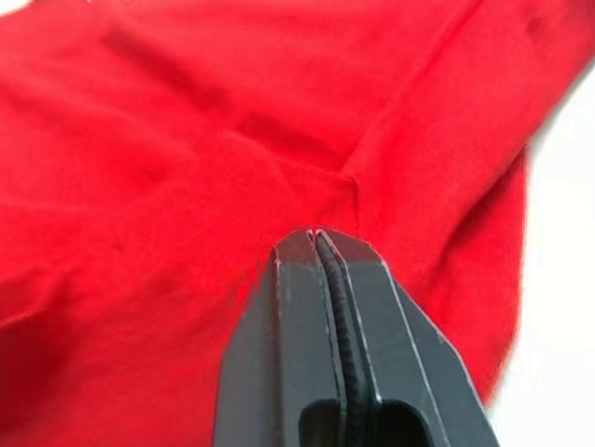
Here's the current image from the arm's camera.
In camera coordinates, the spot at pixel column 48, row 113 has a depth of 18.4 centimetres.
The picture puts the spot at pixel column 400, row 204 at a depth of 13.5 centimetres.
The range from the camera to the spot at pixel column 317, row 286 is 7.2 centimetres.
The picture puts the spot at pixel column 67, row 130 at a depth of 17.7 centimetres.
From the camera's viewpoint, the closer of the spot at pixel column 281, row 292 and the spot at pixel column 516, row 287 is the spot at pixel column 281, row 292.
